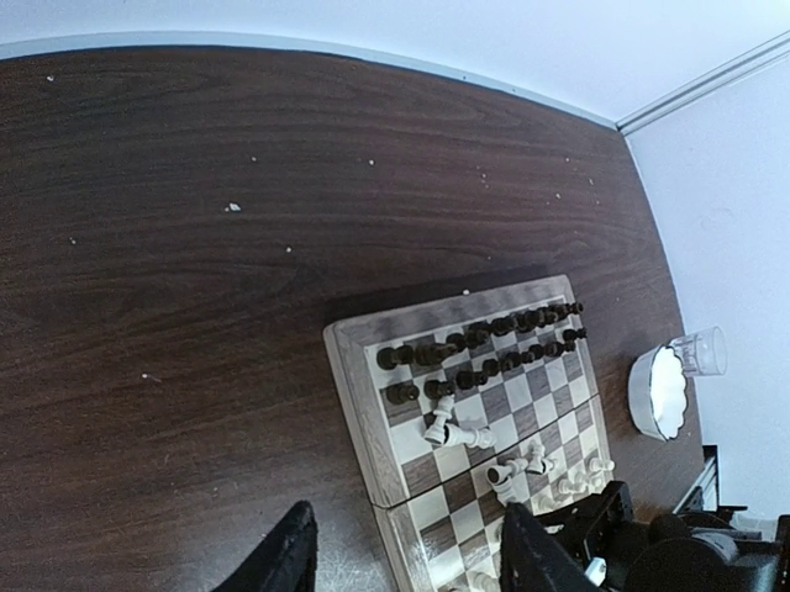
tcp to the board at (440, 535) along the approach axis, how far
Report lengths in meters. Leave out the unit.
0.135
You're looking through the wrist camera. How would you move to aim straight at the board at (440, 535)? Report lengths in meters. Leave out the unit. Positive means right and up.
+0.024, -0.204
